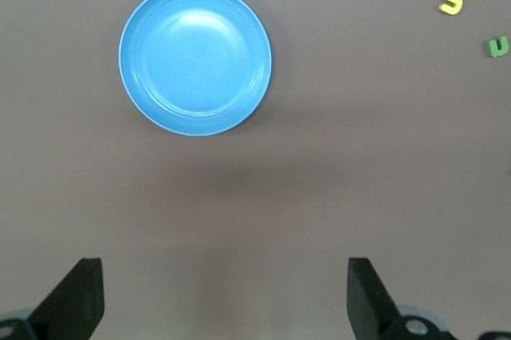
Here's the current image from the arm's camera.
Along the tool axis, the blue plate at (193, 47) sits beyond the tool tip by 39.3 centimeters.
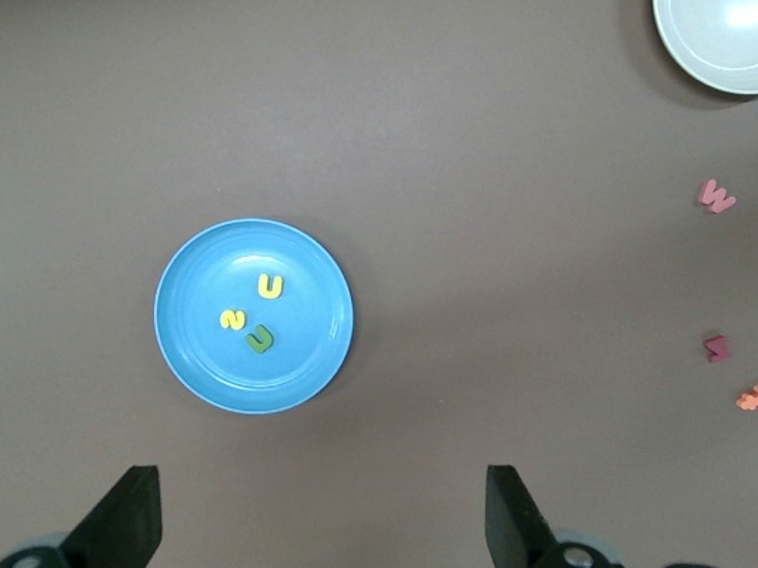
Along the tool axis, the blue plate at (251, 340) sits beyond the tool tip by 39.7 centimeters.
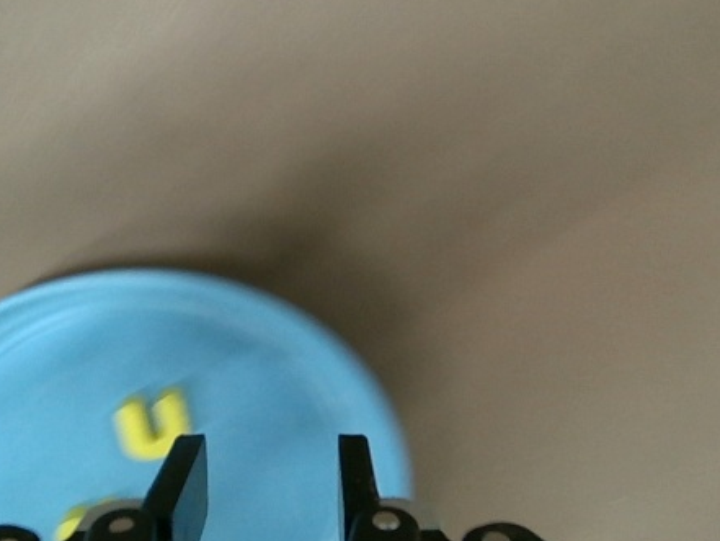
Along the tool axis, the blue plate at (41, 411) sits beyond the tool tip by 6.1 centimeters.
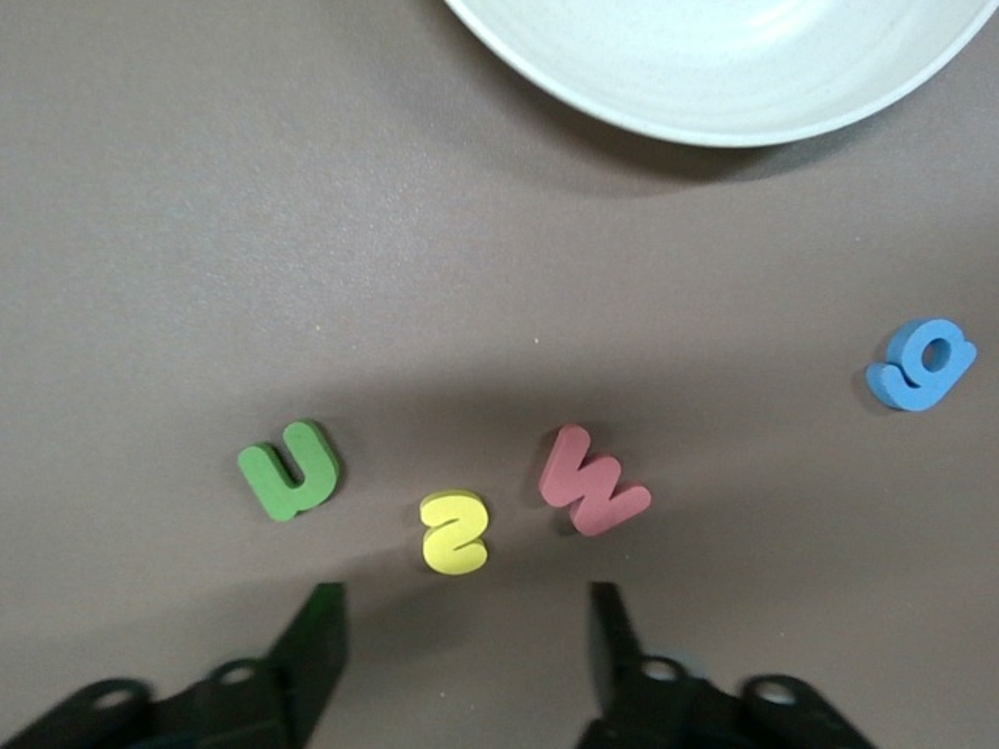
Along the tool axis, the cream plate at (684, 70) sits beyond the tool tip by 2.8 centimeters.
